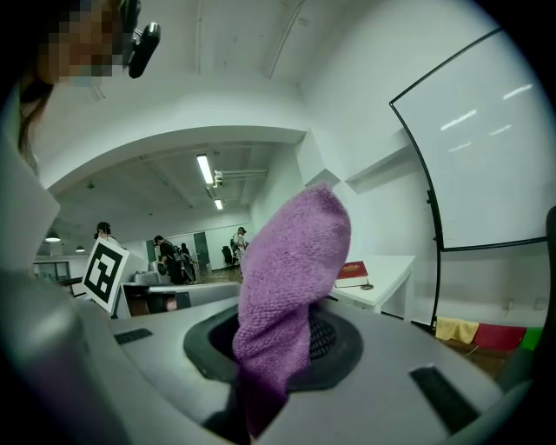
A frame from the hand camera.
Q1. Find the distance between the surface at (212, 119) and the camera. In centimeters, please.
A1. 93.6 centimeters.

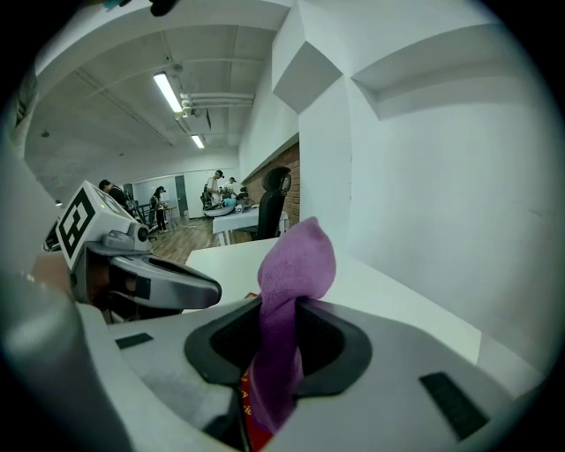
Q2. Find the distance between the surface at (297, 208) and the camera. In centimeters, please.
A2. 127.5 centimeters.

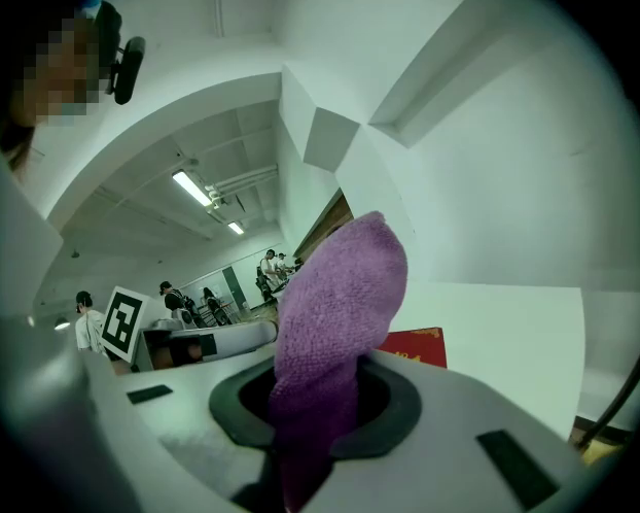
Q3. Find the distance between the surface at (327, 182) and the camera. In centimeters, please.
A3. 118.7 centimeters.

